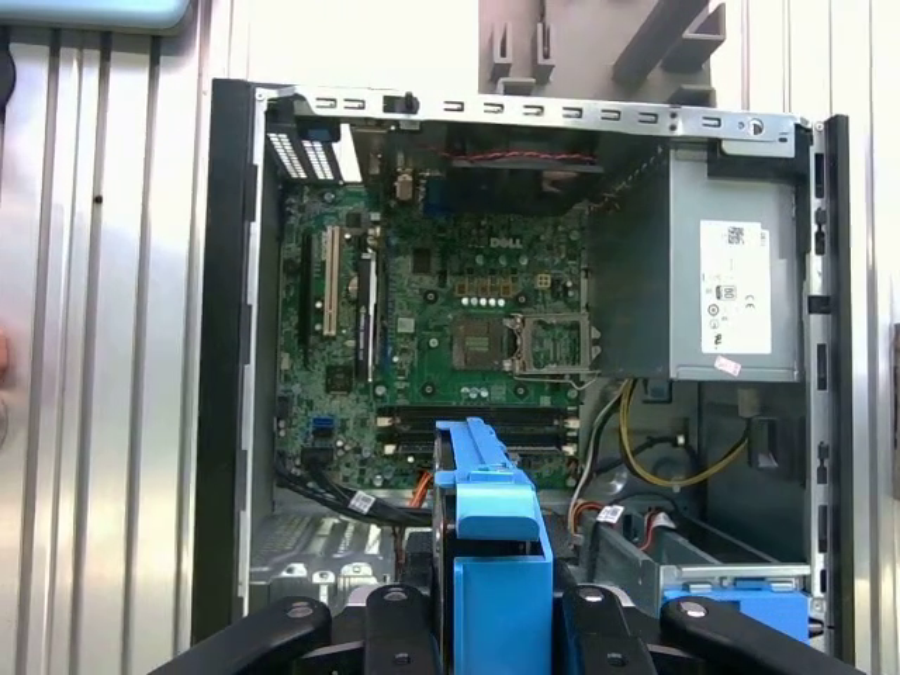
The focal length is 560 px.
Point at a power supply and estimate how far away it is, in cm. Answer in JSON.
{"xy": [716, 280], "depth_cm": 32.5}
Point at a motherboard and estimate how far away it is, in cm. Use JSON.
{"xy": [452, 324], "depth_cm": 45.4}
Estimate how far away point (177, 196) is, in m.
0.461
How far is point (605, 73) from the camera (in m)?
0.484
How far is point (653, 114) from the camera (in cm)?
31.2
